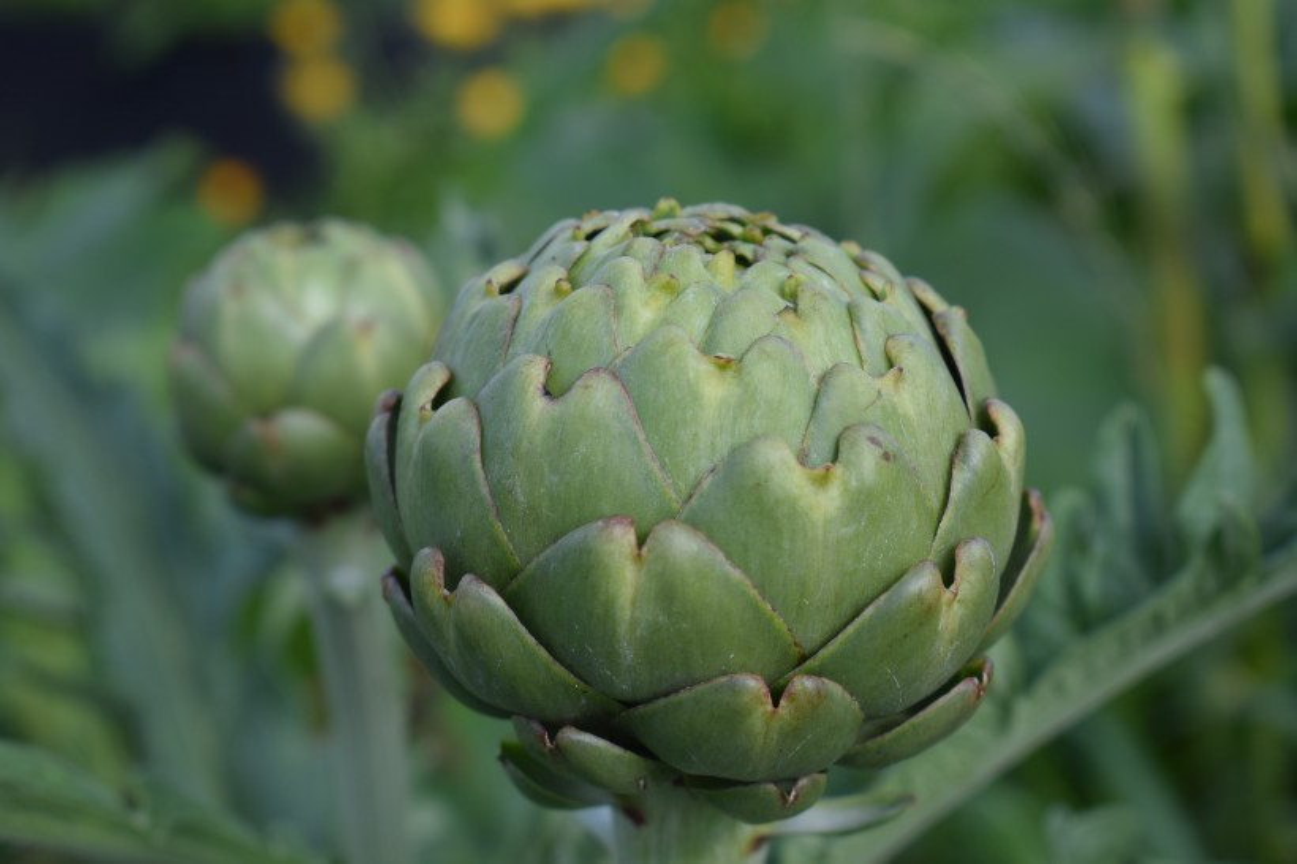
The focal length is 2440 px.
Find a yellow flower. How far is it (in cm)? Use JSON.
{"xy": [318, 87], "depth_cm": 131.5}
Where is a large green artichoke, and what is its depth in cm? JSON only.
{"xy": [704, 510], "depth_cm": 37.8}
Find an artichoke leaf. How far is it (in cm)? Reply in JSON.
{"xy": [649, 610], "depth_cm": 37.8}
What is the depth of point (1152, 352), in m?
0.755
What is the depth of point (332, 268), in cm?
50.8
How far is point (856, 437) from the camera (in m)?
0.379
